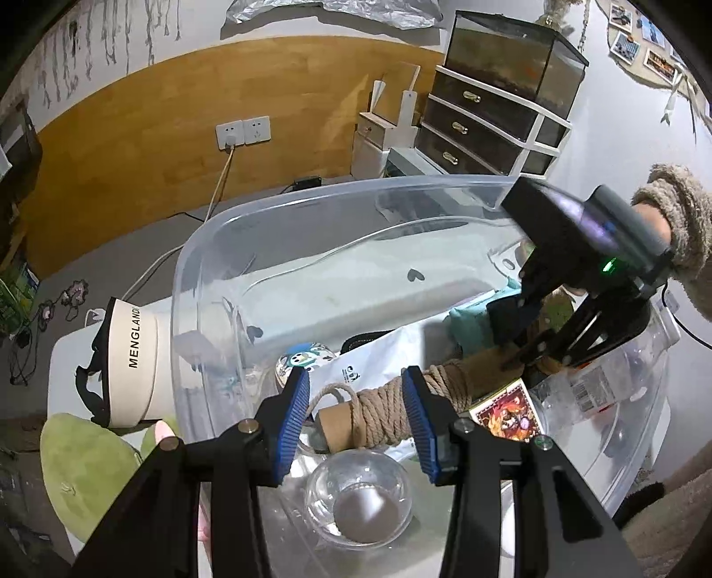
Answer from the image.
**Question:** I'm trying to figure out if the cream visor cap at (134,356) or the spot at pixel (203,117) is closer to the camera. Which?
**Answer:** the cream visor cap at (134,356)

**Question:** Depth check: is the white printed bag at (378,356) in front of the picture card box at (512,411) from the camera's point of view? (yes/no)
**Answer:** no

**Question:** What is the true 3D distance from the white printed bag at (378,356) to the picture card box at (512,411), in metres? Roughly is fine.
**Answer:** 0.13 metres

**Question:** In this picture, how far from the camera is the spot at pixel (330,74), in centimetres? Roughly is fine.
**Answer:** 61 centimetres

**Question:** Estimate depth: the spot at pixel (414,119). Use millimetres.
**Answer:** 648 millimetres

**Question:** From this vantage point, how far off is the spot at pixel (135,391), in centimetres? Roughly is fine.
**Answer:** 20 centimetres

